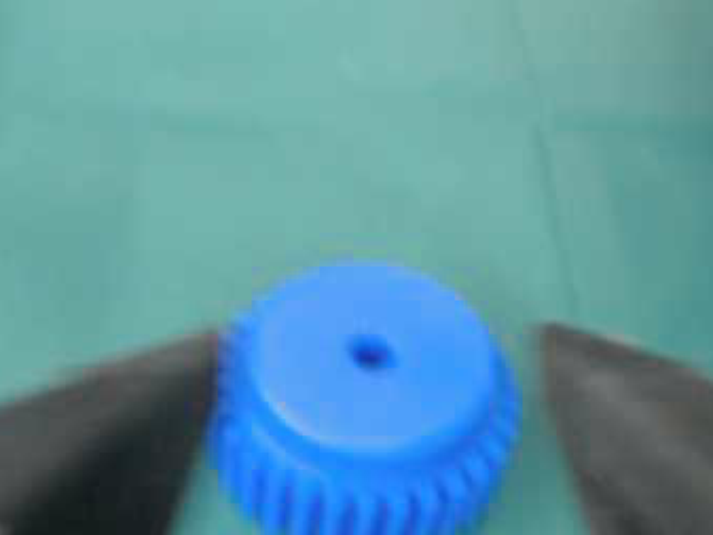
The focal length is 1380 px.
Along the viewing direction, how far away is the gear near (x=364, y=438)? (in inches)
It's 14.3 inches away.
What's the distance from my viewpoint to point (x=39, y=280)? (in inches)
Estimated at 17.7 inches.
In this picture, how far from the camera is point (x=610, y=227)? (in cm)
Depth: 49.9 centimeters.
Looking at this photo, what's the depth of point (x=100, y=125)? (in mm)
I'd estimate 509 millimeters.
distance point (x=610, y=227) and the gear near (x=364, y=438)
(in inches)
Straight line: 6.8 inches.
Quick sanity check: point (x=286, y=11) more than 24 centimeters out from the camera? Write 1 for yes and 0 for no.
1
